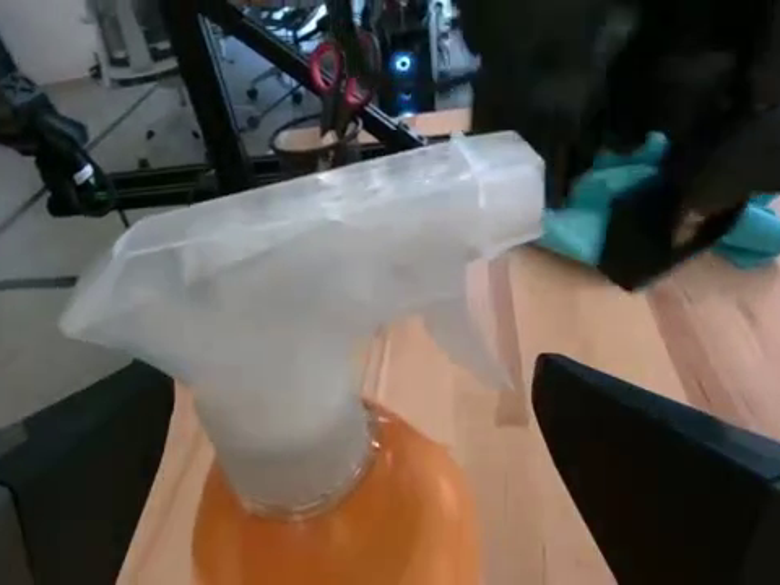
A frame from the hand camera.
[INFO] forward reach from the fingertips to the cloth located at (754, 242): 10.6 inches.
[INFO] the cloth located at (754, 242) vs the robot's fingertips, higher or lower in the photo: Higher.
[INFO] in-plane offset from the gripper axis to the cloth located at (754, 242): 11.8 inches right / 1.7 inches down.
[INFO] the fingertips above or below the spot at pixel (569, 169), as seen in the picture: Below.
